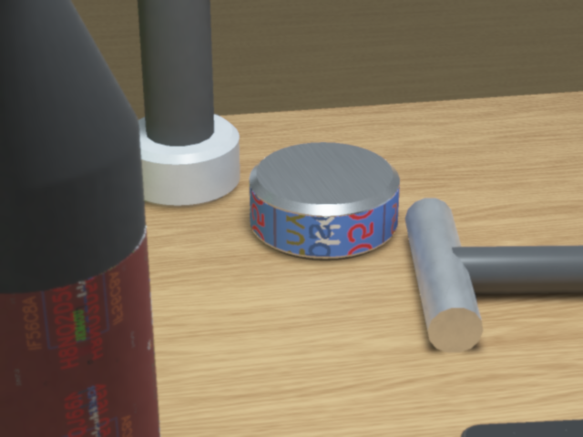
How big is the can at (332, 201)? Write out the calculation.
Actual size ≈ 8.2 cm
Edges: (250, 201), (398, 201)
Apparent size = 398 − 250 = 148 px
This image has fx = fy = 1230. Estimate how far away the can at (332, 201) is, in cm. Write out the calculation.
Distance = focal length × actual size ÷ apparent size = 1230 × 8.2 ÷ 148 = 68.1 cm
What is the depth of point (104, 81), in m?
0.373
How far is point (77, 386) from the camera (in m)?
0.394
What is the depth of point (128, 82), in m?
2.891
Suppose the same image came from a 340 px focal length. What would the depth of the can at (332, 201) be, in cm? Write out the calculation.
Distance = focal length × actual size ÷ apparent size = 340 × 8.2 ÷ 148 = 18.8 cm
